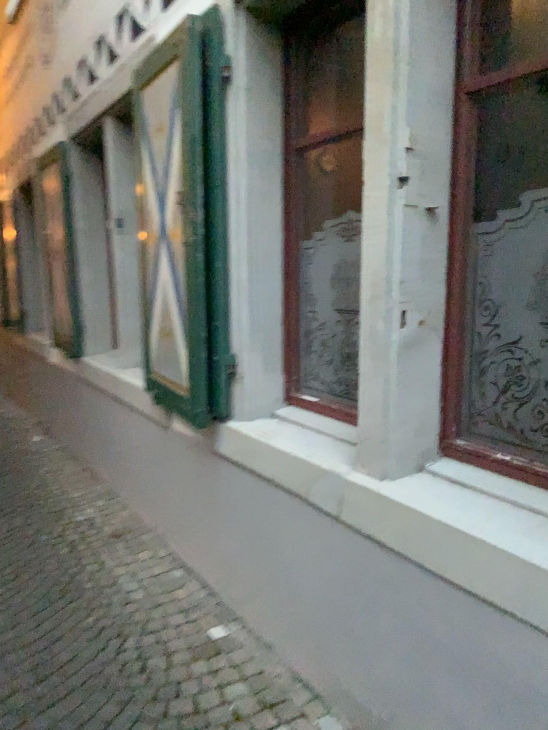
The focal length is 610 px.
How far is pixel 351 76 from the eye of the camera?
7.63ft

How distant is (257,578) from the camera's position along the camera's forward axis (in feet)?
7.27

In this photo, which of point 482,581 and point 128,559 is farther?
point 128,559

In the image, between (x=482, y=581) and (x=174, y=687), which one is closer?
(x=482, y=581)

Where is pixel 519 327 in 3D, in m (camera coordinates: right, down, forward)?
(0.62, -0.07, 1.53)

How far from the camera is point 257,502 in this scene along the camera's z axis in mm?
2164

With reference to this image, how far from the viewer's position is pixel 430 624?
57.5 inches

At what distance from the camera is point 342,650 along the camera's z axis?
5.86ft

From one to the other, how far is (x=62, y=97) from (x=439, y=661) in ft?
12.9

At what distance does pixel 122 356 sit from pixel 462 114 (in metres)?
2.80

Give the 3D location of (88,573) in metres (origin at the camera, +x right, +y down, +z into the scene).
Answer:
(-0.88, 1.03, 2.88)

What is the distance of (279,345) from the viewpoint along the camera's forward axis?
2.40 meters

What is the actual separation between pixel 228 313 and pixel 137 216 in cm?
84

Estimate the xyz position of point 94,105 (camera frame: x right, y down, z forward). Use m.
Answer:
(-1.01, -1.42, 3.42)

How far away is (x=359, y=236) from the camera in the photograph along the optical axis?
1.62 meters

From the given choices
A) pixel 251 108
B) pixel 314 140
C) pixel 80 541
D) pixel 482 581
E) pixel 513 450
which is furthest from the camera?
pixel 80 541

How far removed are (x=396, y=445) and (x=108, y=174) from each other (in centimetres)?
269

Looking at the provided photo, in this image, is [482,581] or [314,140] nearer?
[482,581]

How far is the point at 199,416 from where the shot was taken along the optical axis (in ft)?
7.73

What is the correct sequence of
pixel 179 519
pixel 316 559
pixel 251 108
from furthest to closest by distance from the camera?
pixel 179 519
pixel 251 108
pixel 316 559

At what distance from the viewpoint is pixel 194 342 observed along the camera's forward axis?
231 centimetres

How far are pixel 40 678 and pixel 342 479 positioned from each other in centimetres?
136

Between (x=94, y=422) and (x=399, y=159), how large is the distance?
3048mm
